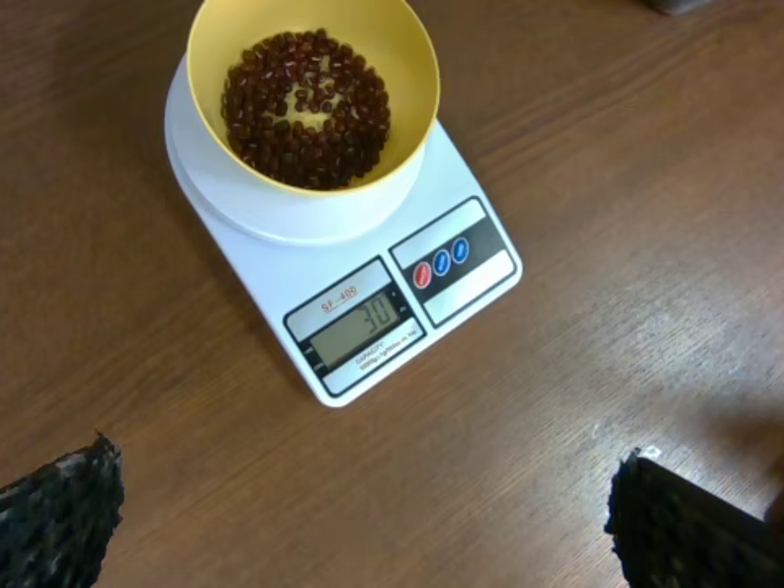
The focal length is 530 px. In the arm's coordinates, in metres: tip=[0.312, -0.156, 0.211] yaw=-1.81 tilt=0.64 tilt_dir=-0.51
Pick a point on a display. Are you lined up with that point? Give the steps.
Display: at (371, 317)
Going straight down, the gripper lands at: (300, 408)
Error right in the image ≈ 0.038 m
Error up in the image ≈ 0.054 m
Image right, in the arm's axes = (cos(yaw), sin(yaw)) = (cos(-1.81), sin(-1.81)) = (-0.237, -0.972)
Image up, in the arm's axes = (-sin(yaw), cos(yaw)) = (0.972, -0.237)
Move = error right · image right + error up · image up = 0.038 · (-0.237, -0.972) + 0.054 · (0.972, -0.237) = (0.043, -0.050) m
Target = tip + move = (0.312, -0.156) + (0.043, -0.050) = (0.355, -0.206) m
Length of the move = √(0.043² + (-0.050)²) = 0.066 m
Lined up (within 0.02 m)? 0.066 ≥ 0.02, so no
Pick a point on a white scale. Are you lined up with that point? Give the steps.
White scale: at (371, 267)
Going straight down, the gripper lands at: (300, 408)
Error right in the image ≈ 0.037 m
Error up in the image ≈ 0.082 m
Image right, in the arm's axes = (cos(yaw), sin(yaw)) = (cos(-1.81), sin(-1.81)) = (-0.237, -0.972)
Image up, in the arm's axes = (-sin(yaw), cos(yaw)) = (0.972, -0.237)
Move = error right · image right + error up · image up = 0.037 · (-0.237, -0.972) + 0.082 · (0.972, -0.237) = (0.071, -0.055) m
Target = tip + move = (0.312, -0.156) + (0.071, -0.055) = (0.383, -0.211) m
Length of the move = √(0.071² + (-0.055)²) = 0.090 m
Lined up (within 0.02 m)? 0.090 ≥ 0.02, so no
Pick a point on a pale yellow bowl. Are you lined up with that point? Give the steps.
Pale yellow bowl: at (216, 48)
Going straight down, the gripper lands at: (300, 408)
Error right in the image ≈ -0.050 m
Error up in the image ≈ 0.177 m
Image right, in the arm's axes = (cos(yaw), sin(yaw)) = (cos(-1.81), sin(-1.81)) = (-0.237, -0.972)
Image up, in the arm's axes = (-sin(yaw), cos(yaw)) = (0.972, -0.237)
Move = error right · image right + error up · image up = -0.050 · (-0.237, -0.972) + 0.177 · (0.972, -0.237) = (0.184, 0.007) m
Target = tip + move = (0.312, -0.156) + (0.184, 0.007) = (0.496, -0.149) m
Length of the move = √(0.184² + 0.007²) = 0.184 m
Lined up (within 0.02 m)? 0.184 ≥ 0.02, so no
